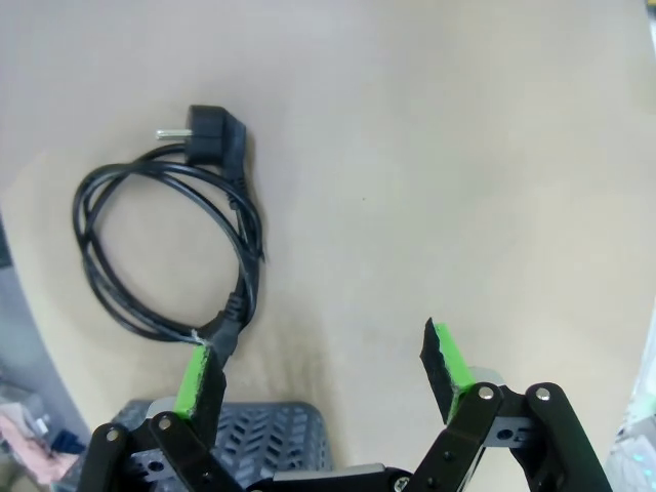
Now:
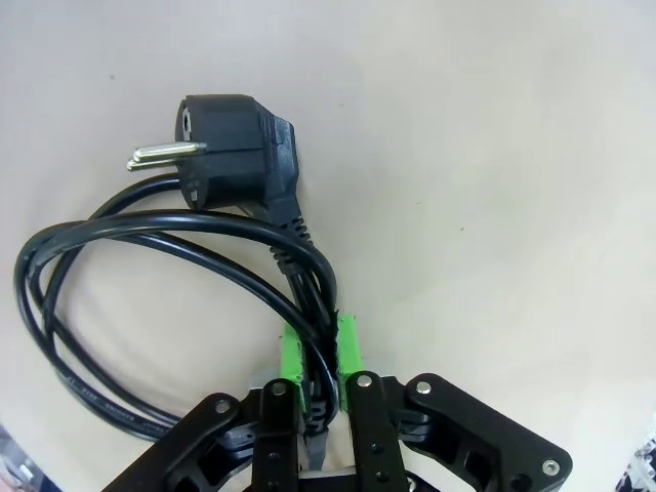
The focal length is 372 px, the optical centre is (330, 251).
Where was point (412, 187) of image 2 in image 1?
[322, 169]
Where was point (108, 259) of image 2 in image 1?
[133, 195]
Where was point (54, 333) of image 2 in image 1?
[90, 241]
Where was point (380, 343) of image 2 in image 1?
[298, 283]
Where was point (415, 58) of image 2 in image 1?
[329, 83]
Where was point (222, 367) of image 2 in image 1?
[191, 281]
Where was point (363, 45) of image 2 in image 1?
[295, 75]
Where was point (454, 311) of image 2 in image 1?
[356, 268]
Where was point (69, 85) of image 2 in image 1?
[125, 86]
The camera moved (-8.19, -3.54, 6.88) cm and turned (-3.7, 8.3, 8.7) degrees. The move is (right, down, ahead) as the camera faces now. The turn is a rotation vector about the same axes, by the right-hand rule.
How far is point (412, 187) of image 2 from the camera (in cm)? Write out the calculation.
Match in image 1: (322, 169)
Lens distortion: small
With the camera's turn undone = (322, 169) rotated by (3.7, -8.3, -8.7) degrees = (252, 148)
Parallax in x = 252 − 412 = -160 px
Pixels from centre = 252 − 330 = -78 px
Depth = (focal length × move right − pixels from centre × move ahead) ÷ parallax = (372 × (-8.19) − (-78) × 6.88) ÷ (-160) = (-3046.68 − (-536.64)) ÷ (-160) = -2510.04 ÷ (-160) = 15.7 cm
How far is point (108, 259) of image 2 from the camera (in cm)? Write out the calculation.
Match in image 1: (133, 195)
Lens distortion: too large to triangulate
Estimated depth ≈ 15.0 cm
